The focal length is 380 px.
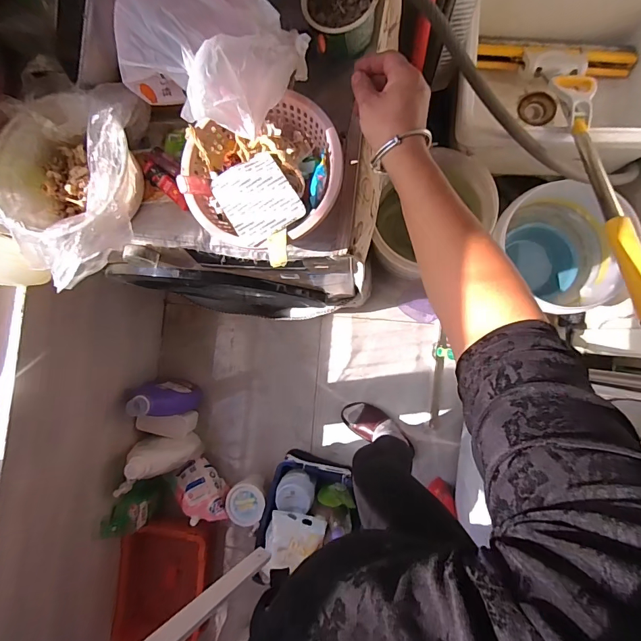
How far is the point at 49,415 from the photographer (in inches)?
36.17

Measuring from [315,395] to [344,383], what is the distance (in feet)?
0.35

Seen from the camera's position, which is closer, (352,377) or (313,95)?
(313,95)

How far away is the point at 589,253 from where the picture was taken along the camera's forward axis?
1020mm

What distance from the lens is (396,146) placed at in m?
0.36

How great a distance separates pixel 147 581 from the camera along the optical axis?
1.26 m

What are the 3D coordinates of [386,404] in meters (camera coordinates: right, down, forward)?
(0.213, 0.275, 1.274)

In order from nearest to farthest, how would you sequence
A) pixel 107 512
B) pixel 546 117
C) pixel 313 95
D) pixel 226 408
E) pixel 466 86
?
1. pixel 313 95
2. pixel 466 86
3. pixel 546 117
4. pixel 107 512
5. pixel 226 408

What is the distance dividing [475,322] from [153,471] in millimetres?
1088

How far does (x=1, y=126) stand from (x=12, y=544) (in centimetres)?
88.3

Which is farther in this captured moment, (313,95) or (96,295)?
(96,295)

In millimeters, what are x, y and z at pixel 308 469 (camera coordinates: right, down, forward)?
(-39, 452, 1183)

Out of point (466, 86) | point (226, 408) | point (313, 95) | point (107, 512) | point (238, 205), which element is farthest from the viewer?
point (226, 408)

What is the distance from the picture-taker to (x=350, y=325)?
1285mm

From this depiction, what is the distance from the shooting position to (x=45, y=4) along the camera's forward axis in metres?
0.42

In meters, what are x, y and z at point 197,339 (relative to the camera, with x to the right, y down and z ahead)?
(-0.474, 0.071, 1.467)

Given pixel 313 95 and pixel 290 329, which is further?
pixel 290 329

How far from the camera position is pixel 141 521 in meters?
1.19

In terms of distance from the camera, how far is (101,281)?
1.11 m

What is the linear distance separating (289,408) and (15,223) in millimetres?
1035

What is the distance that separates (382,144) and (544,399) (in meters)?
0.27

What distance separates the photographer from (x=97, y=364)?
1.09 metres

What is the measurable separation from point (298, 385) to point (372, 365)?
0.26 meters
